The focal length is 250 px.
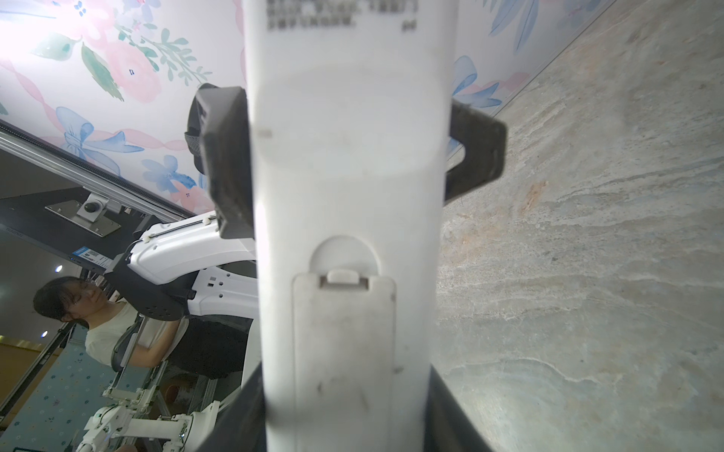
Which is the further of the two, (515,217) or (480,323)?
(515,217)

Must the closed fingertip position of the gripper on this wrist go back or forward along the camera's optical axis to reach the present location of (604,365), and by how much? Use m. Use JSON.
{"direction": "forward", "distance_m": 0.156}

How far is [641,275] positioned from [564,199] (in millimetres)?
118

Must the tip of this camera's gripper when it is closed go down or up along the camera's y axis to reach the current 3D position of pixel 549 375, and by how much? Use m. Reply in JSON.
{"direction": "down", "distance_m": 0.104}

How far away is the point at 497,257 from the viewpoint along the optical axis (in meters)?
0.382

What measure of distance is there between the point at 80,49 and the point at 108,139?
162mm

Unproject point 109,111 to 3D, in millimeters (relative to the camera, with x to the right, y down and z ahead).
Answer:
(-465, -216, 506)

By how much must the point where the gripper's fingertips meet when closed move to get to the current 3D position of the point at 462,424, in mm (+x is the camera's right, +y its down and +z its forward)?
(28, -9, -38)

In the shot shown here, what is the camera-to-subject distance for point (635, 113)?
32.3 centimetres

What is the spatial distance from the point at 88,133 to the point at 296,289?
2.408ft

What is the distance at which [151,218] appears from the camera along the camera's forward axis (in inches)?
25.49

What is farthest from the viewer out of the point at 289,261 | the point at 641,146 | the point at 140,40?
the point at 140,40

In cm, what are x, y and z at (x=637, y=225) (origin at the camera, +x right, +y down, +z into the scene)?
(32.2, -0.1, 27.6)

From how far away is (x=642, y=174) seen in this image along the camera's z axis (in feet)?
0.955

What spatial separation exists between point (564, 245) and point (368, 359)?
1.239ft

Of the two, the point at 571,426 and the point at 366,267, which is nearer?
the point at 366,267

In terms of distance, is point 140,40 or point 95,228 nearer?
point 140,40

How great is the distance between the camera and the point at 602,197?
1.022ft

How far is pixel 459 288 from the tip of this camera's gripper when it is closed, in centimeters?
36.8

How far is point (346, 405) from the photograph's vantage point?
0.211ft

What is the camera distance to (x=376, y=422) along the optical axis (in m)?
0.065

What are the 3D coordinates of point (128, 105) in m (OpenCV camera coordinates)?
(-0.421, -0.224, 0.499)

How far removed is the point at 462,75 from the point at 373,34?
600 mm

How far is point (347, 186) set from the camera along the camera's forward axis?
2.23 inches

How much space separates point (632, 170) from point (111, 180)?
93.8 cm

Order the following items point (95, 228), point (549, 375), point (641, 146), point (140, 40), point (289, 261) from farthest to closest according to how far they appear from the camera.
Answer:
point (95, 228)
point (140, 40)
point (641, 146)
point (549, 375)
point (289, 261)

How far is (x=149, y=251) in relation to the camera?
1.020ft
